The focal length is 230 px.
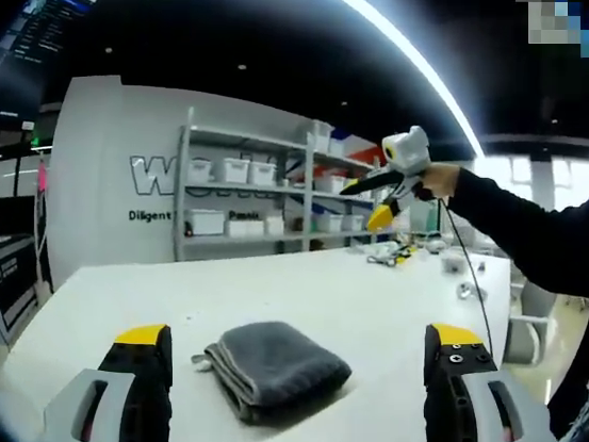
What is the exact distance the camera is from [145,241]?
7.339 feet

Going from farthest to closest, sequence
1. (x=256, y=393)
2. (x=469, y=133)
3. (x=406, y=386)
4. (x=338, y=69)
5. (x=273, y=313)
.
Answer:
(x=469, y=133)
(x=338, y=69)
(x=273, y=313)
(x=406, y=386)
(x=256, y=393)

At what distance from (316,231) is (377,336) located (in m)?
2.945

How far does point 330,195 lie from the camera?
10.151ft

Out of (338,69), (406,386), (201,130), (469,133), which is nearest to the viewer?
(406,386)

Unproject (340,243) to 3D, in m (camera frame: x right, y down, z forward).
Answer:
(0.813, 0.394, 3.958)

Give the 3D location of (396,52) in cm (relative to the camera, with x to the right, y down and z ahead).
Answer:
(115.4, -193.4, 185.0)

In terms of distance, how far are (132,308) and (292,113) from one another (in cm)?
360.6

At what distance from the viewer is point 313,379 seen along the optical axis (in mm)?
238

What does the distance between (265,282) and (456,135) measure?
5148mm

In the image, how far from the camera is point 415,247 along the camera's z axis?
1.457 m

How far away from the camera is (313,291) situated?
29.15 inches

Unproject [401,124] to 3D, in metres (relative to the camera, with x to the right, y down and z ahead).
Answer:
(2.025, -1.869, 3.703)

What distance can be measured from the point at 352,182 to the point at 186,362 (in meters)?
0.482

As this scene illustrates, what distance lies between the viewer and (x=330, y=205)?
400.7cm

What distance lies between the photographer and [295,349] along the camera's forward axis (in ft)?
1.015

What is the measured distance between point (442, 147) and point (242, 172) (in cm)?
497.0

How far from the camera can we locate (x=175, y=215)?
2433 millimetres

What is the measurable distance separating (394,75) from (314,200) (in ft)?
7.773

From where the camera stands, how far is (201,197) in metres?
2.636

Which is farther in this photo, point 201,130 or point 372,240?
point 372,240

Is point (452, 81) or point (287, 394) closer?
point (287, 394)

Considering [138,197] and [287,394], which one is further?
[138,197]
